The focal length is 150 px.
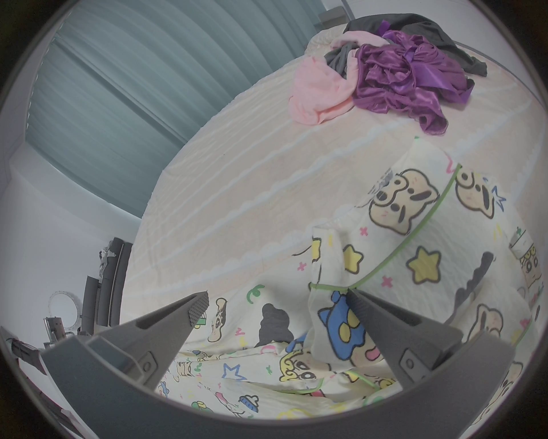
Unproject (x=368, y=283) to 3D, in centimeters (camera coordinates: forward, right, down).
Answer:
(8.5, 6.5, 4.3)

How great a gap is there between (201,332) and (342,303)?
0.593 ft

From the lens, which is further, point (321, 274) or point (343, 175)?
point (343, 175)

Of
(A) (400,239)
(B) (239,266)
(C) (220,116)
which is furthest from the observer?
(C) (220,116)

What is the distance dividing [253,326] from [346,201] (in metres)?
0.147

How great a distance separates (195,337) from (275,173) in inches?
10.03

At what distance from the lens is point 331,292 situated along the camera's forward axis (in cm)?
9.0

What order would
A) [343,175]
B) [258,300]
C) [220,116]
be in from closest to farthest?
[258,300] < [343,175] < [220,116]

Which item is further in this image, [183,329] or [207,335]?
[207,335]

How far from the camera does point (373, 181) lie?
126 mm

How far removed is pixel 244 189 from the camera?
23.4 centimetres

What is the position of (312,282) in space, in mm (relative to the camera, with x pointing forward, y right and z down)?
(100, 28, 45)

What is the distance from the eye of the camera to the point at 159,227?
443mm

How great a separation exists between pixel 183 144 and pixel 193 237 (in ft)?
4.697

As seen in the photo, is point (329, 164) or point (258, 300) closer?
point (258, 300)

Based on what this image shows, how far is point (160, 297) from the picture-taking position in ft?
0.827

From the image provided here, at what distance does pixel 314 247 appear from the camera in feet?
0.371

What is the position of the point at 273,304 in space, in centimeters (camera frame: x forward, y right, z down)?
(11.7, 0.0, 7.2)

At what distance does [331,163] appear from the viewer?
0.163 metres

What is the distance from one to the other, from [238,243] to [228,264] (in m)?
0.031

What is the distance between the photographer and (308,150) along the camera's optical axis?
19.3 cm

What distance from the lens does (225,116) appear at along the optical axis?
25.07 inches

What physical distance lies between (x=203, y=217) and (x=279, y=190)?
0.171m
